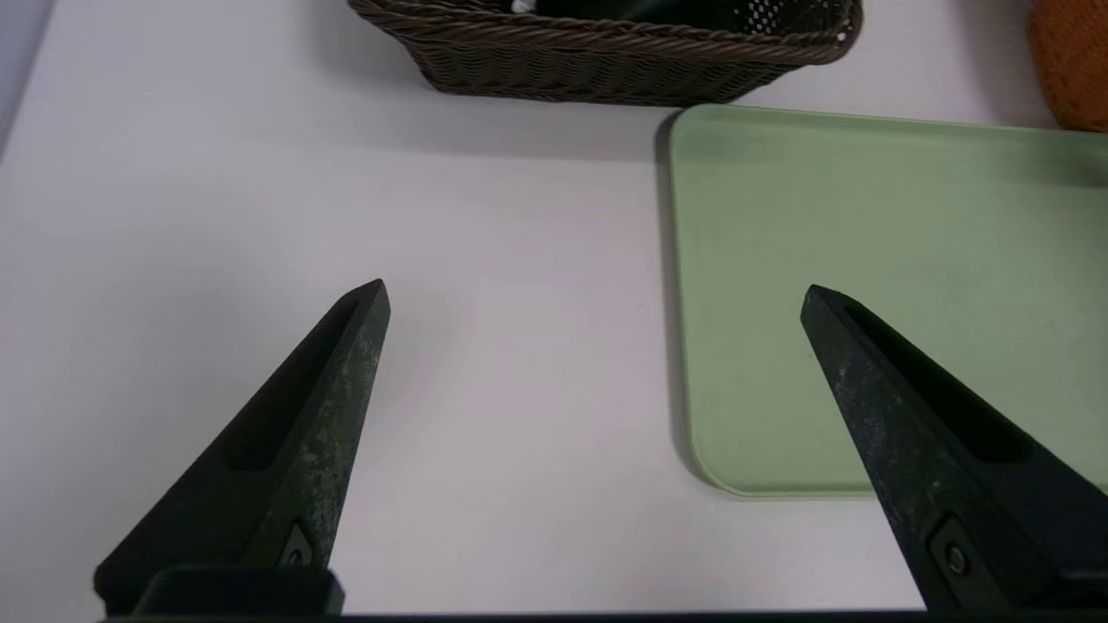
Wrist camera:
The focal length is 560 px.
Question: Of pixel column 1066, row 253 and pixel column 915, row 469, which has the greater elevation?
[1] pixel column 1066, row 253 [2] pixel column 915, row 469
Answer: [2] pixel column 915, row 469

